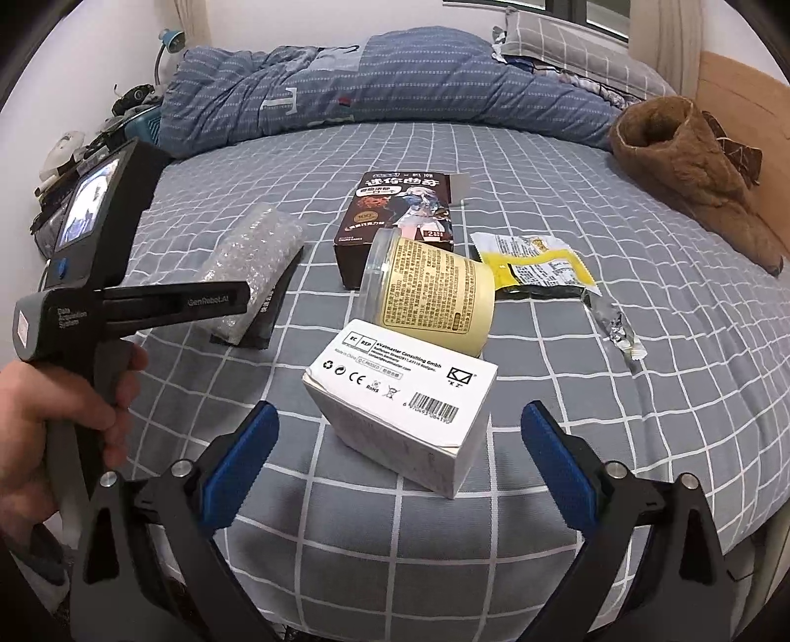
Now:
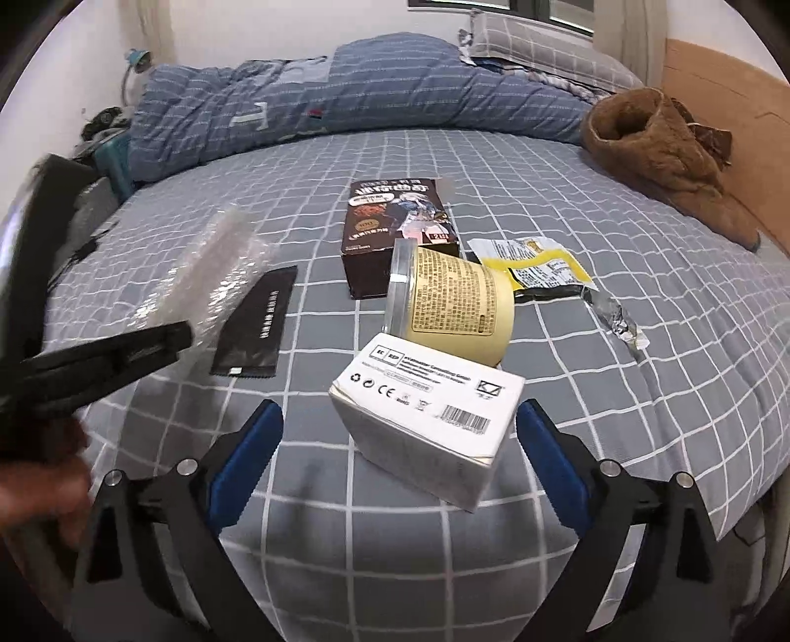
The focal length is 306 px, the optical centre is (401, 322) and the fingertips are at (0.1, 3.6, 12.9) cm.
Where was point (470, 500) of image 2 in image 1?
[446, 488]
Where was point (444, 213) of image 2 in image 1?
[447, 210]
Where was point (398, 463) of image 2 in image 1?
[373, 448]
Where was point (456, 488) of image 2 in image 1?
[431, 476]
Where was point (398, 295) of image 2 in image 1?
[373, 286]
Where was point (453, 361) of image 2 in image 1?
[426, 348]
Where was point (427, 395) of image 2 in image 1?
[396, 382]
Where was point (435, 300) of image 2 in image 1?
[408, 295]
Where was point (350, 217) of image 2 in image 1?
[352, 208]
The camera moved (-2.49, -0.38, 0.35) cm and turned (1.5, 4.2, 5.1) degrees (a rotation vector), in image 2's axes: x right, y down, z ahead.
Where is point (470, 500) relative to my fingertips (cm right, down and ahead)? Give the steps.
In image 1: (446, 488)
Lens distortion: too large to triangulate
Estimated depth ≈ 11.8 cm
Right of the camera ≈ 3.1 cm
Down from the camera ≈ 8.0 cm
From the fingertips = (right, down, depth) - fingertips = (3.1, 8.0, 11.8) - (0.1, 3.6, 12.9) = (3.0, 4.4, -1.1) cm
Between the fingers? no
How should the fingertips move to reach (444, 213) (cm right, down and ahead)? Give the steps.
In image 1: (447, 210)
Lens distortion: small
Without the rotation = (447, 210) rotated by (-1.5, -4.2, -5.1) degrees = (414, 217)
Parallax in x = 414 - 444 = -30 px
Pixels from centre = 414 - 401 = 13 px
Depth = (focal length · move right - pixels from centre · move ahead) / parallax = (306 · (-2.49) - 13 · 0.35) / (-30) = (-761.94 - 4.55) / (-30) = -766.49 / (-30) = 25.5 cm
Right of the camera ≈ 3.8 cm
Down from the camera ≈ -9.6 cm
From the fingertips = (right, down, depth) - fingertips = (3.8, -9.6, 25.5) - (0.1, 3.6, 12.9) = (3.7, -13.2, 12.6) cm
Between the fingers? no
